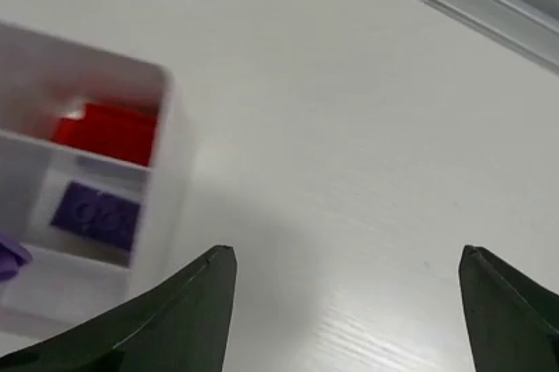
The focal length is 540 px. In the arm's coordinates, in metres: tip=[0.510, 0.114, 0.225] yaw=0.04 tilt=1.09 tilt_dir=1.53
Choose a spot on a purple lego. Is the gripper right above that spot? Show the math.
Purple lego: pixel (92, 213)
Where the gripper would land: (298, 283)
Offset right in the image ≈ -0.133 m
Offset up in the image ≈ 0.042 m
Image right, in the arm's axes = (cos(yaw), sin(yaw)) = (cos(0.04), sin(0.04)) = (0.999, 0.040)
Image up, in the arm's axes = (-sin(yaw), cos(yaw)) = (-0.040, 0.999)
Move = offset right * image right + offset up * image up = -0.133 * (0.999, 0.040) + 0.042 * (-0.040, 0.999) = (-0.135, 0.037) m
Goal = tip + move = (0.510, 0.114) + (-0.135, 0.037) = (0.375, 0.151) m
Distance to move = sqrt((-0.135)^2 + 0.037^2) = 0.140 m
Lined up (within 0.02 m)? 0.140 >= 0.02, so no
